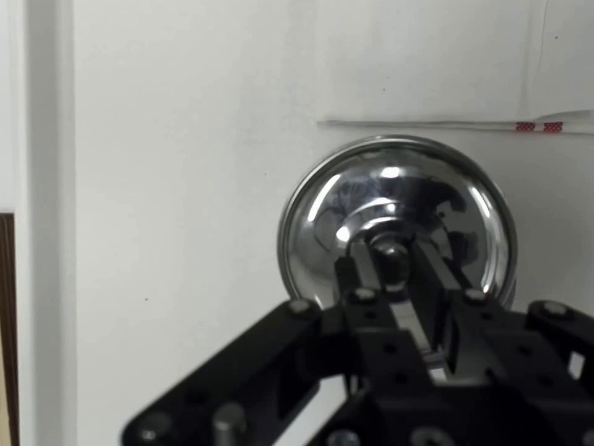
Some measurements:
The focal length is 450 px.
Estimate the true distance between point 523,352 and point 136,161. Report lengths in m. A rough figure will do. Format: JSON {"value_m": 0.27}
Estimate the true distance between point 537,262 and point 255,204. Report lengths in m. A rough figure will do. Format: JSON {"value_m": 0.18}
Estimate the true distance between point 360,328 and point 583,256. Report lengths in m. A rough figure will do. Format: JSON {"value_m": 0.22}
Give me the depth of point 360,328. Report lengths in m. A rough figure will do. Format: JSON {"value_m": 0.11}
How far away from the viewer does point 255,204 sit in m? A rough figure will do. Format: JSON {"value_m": 0.29}
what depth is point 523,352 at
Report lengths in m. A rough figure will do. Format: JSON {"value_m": 0.10}
